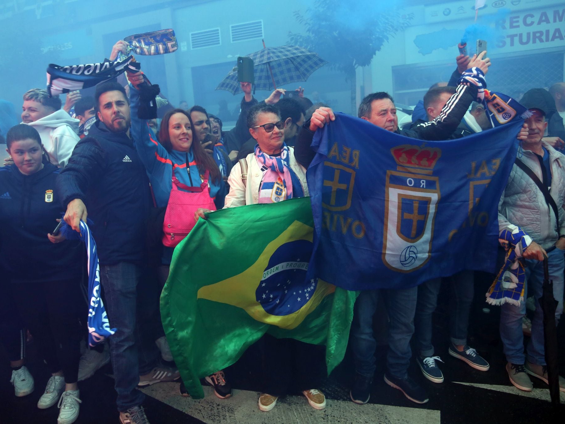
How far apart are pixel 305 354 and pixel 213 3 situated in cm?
1476

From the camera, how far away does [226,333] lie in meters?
2.77

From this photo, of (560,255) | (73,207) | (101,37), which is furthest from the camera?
(101,37)

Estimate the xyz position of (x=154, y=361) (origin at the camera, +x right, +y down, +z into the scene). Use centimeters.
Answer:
(-105, 123, 334)

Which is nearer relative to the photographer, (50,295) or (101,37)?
(50,295)

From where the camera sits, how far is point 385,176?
8.79 feet

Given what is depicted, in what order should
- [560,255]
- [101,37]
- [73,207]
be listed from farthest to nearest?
[101,37] > [560,255] > [73,207]

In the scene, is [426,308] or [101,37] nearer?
[426,308]

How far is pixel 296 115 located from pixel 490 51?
11421mm

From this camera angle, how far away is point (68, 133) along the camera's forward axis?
396cm

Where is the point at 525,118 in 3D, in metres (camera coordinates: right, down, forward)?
(1.67, -0.65, 2.78)

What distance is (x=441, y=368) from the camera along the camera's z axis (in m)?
3.21

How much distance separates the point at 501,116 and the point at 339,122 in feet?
3.88

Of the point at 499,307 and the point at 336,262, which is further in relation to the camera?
the point at 499,307

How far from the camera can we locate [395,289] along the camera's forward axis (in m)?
2.76

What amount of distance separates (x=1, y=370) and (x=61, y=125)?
2.32 metres

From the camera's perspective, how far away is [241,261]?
2643 mm

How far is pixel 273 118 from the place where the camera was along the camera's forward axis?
9.30 feet

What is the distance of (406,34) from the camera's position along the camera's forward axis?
1325cm

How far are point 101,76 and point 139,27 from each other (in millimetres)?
14821

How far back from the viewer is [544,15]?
1193 centimetres

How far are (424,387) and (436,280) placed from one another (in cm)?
80

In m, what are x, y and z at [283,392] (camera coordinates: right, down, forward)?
(0.01, 1.30, 2.92)
